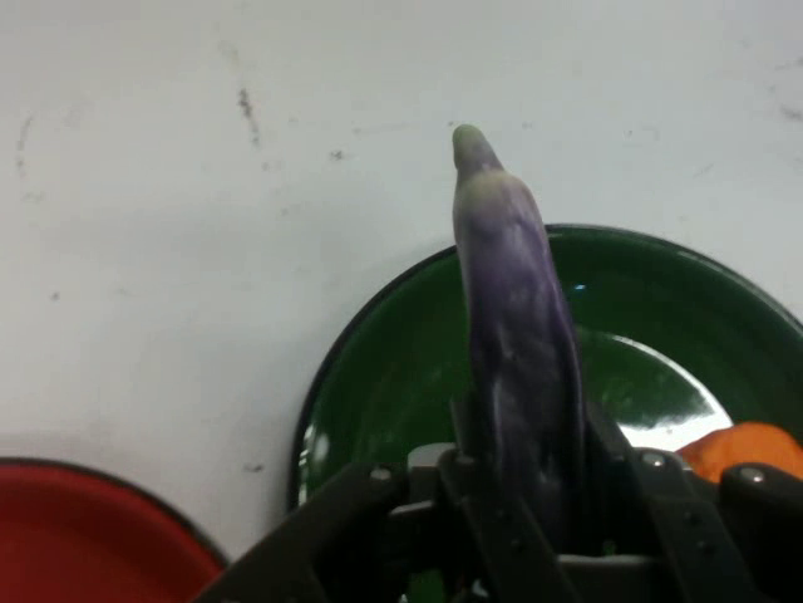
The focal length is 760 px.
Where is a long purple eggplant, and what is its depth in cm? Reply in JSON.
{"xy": [525, 358], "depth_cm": 15.1}
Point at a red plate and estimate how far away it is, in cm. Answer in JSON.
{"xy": [84, 537], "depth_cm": 29.0}
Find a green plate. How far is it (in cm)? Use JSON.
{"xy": [690, 351], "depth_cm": 32.4}
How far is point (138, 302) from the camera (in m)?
0.349
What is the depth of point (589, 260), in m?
0.320
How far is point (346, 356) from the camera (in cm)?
29.7
